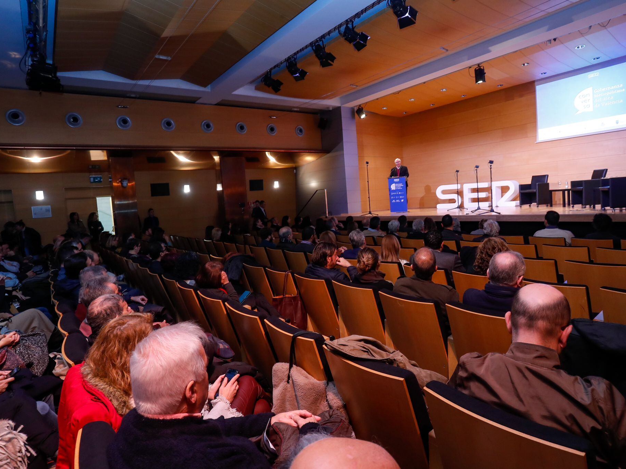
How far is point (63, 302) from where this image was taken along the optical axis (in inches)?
138

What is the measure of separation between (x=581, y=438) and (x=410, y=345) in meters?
1.66

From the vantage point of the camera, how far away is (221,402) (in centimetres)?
179

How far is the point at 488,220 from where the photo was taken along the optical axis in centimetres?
501

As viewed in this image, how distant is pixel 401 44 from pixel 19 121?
8.22m

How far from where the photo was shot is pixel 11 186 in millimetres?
10352

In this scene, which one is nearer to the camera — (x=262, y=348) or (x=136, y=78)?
(x=262, y=348)

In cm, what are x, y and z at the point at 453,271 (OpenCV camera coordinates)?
(126, 33, 340)

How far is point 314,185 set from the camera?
13797 millimetres

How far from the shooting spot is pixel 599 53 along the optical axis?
29.6ft

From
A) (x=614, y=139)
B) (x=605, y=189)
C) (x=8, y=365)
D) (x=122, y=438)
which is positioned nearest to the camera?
(x=122, y=438)

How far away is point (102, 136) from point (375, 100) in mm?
7780

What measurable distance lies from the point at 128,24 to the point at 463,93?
9.69 m

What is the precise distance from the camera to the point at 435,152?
13.9 metres

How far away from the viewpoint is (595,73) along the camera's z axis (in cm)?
985

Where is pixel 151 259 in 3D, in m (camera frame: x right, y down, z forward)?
(-2.36, 0.36, 5.58)

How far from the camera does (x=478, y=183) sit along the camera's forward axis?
12.7m

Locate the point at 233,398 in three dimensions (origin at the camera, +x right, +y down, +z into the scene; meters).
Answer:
(-0.40, 0.83, 1.92)

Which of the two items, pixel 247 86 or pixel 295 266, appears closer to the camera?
pixel 295 266

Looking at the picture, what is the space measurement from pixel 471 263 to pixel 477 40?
5.97 m

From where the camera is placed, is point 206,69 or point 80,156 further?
point 80,156

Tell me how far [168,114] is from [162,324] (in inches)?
355

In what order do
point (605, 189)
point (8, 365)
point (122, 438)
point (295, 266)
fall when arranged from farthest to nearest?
point (605, 189) → point (295, 266) → point (8, 365) → point (122, 438)
